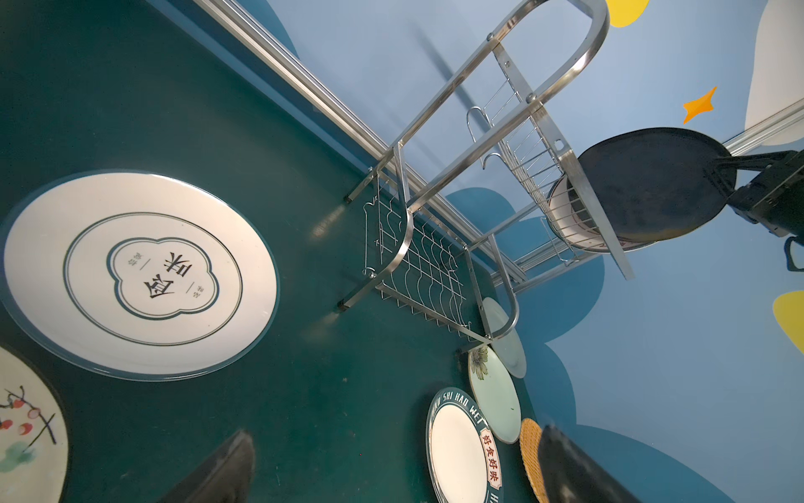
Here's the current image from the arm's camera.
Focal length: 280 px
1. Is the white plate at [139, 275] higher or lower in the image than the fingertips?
Higher.
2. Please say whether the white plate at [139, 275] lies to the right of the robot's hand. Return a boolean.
False
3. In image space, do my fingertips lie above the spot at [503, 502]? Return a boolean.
True.
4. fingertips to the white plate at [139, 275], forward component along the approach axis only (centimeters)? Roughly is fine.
16 cm.
